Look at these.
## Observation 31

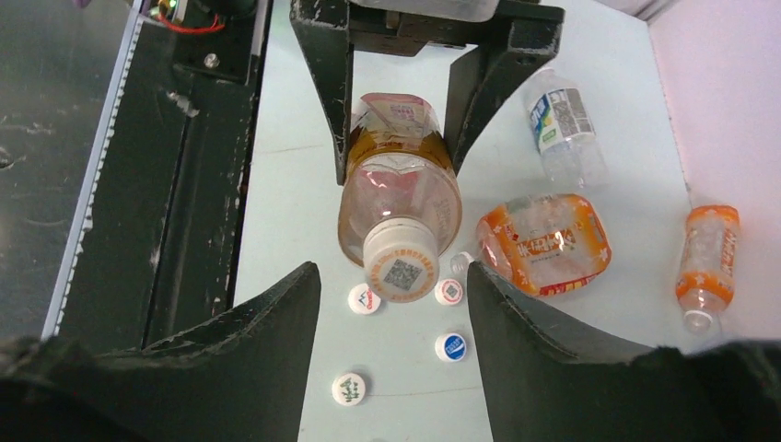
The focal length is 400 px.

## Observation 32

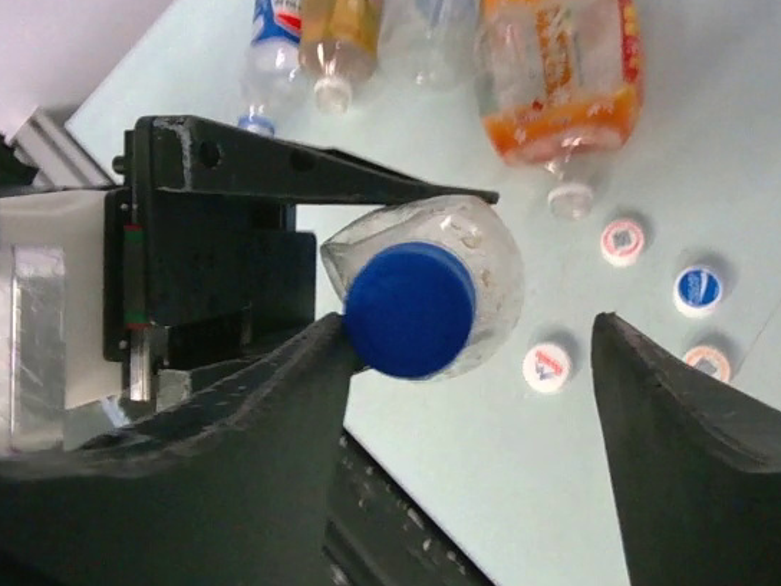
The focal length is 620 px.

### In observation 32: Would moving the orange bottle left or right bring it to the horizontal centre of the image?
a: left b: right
a

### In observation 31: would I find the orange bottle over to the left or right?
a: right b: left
a

